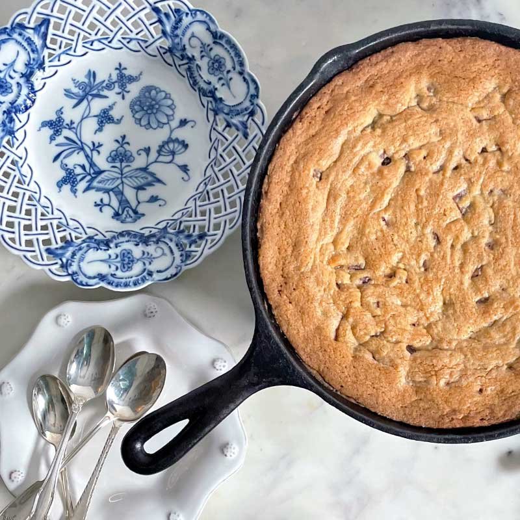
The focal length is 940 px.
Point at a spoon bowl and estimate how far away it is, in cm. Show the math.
Location: (51, 407)
Opposite edges: (48, 374), (54, 446)
Span in the image = √((54 − 48)² + (446 − 374)²) = 72 px
Real span ≈ 5.2 cm
Distance = focal length × real span / span in the image = 940 × 5.2 / 72 = 67.9 cm
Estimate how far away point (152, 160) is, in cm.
69.0
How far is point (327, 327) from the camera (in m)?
0.601
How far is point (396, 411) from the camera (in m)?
0.598
